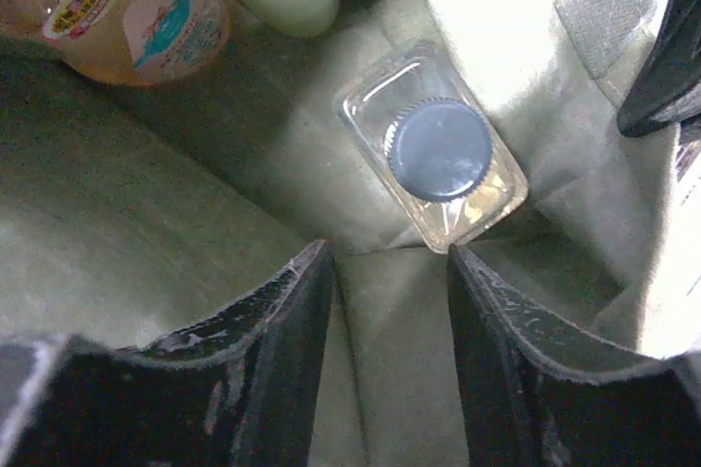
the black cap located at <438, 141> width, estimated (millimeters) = 35
